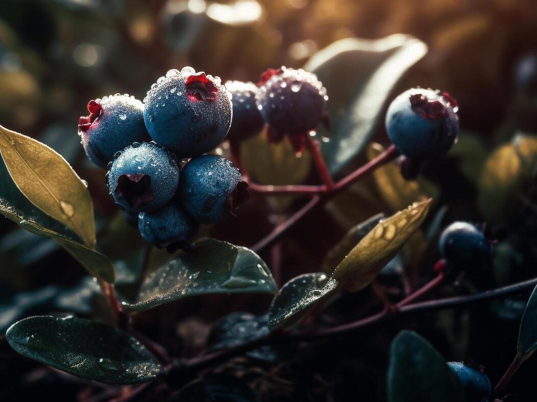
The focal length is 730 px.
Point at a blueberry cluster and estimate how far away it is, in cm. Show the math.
Location: (165, 152)
Endpoints: (148, 91), (194, 235)
Span in the image = sqrt((194 - 148)^2 + (235 - 91)^2) = 151 px
Actual span ≈ 2.3 cm
Depth = focal length * actual span / span in the image = 730 * 2.3 / 151 = 11.1 cm
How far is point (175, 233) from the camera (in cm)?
10.9
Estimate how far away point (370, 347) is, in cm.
13.9
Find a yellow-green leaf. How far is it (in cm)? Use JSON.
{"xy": [48, 181], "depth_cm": 11.3}
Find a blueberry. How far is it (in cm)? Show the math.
Location: (188, 112)
Endpoints: (148, 91), (226, 132)
Span in the image = sqrt((226 - 148)^2 + (132 - 91)^2) = 88 px
Actual span ≈ 1.3 cm
Depth = focal length * actual span / span in the image = 730 * 1.3 / 88 = 10.8 cm
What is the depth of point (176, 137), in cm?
10.7
